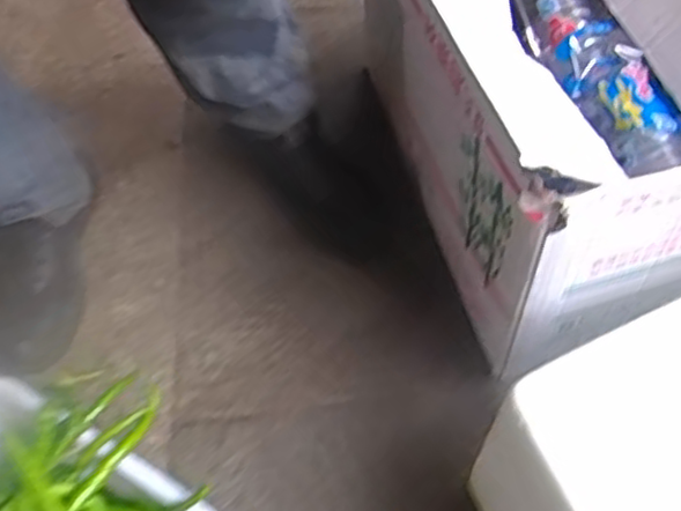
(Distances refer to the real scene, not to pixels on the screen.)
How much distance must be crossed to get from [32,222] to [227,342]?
239 millimetres

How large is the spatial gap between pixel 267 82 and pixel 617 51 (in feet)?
1.198

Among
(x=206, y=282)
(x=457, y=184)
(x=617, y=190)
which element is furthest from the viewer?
(x=206, y=282)

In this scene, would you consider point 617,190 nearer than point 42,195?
Yes

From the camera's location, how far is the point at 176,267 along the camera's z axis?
889 mm

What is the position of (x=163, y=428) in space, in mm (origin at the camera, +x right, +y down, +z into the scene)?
(-175, 171, 805)

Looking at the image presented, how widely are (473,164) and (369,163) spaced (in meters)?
0.383

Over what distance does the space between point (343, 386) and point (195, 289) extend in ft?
0.665

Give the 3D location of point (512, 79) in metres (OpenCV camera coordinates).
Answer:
(0.168, -0.172, 0.709)

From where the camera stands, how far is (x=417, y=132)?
793 millimetres

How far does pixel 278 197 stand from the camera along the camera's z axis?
92.8 cm

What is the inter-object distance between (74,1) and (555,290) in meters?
0.839

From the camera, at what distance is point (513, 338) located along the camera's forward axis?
2.384 feet

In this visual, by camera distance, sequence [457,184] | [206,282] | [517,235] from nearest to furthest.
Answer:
[517,235] < [457,184] < [206,282]

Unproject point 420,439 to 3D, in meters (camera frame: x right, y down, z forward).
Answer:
(0.083, 0.186, 0.782)

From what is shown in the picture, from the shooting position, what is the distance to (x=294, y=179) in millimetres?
923

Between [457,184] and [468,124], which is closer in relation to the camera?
[468,124]

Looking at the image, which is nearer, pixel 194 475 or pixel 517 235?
pixel 517 235

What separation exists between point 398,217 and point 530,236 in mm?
418

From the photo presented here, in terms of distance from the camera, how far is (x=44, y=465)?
0.671m

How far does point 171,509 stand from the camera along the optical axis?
0.697 metres

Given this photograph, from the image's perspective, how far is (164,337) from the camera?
2.804ft

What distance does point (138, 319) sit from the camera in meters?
0.861
